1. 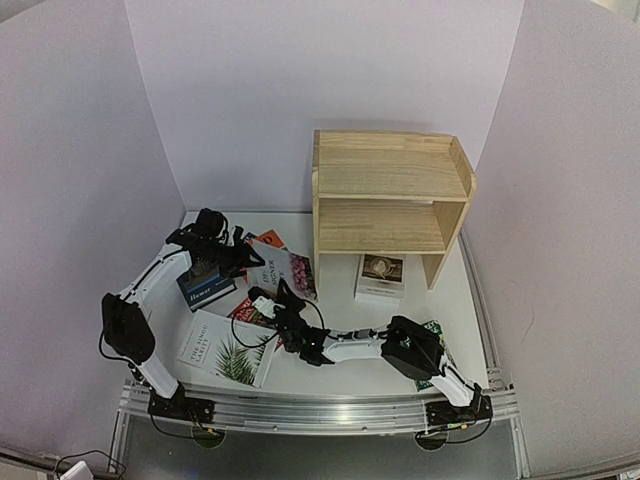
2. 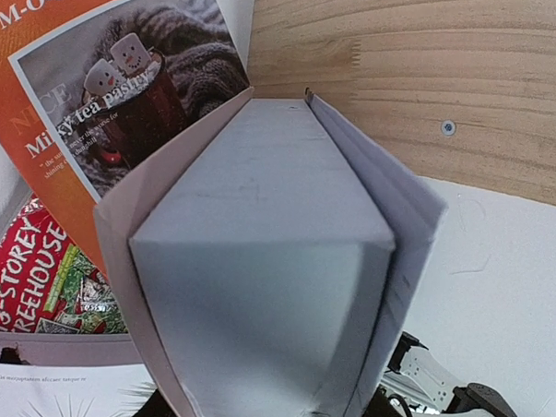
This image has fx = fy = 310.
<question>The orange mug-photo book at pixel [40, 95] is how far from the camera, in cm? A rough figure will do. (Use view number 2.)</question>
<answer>13</answer>
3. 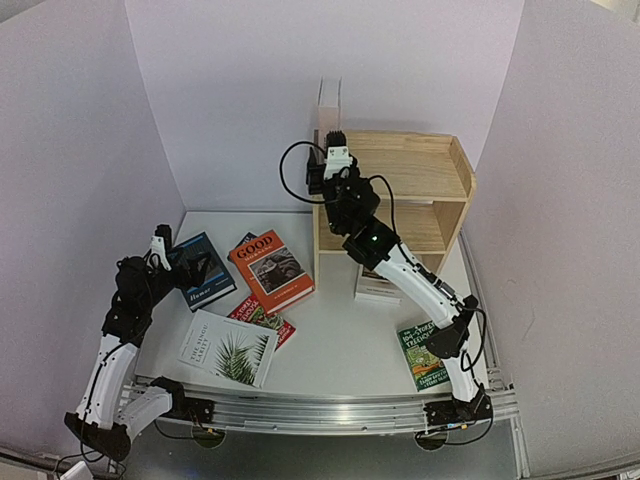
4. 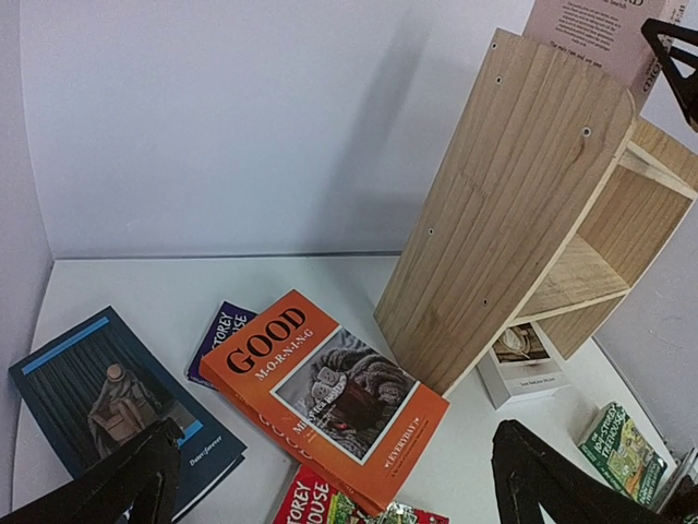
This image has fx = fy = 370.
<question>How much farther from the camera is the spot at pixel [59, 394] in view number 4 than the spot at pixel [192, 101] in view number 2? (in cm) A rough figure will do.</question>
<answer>12</answer>
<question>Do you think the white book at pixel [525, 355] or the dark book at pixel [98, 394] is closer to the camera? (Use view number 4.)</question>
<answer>dark book</answer>
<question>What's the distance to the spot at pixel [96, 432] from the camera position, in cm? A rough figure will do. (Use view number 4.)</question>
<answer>32</answer>
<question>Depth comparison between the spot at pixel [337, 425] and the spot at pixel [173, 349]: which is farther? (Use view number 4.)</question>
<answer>spot at pixel [173, 349]</answer>
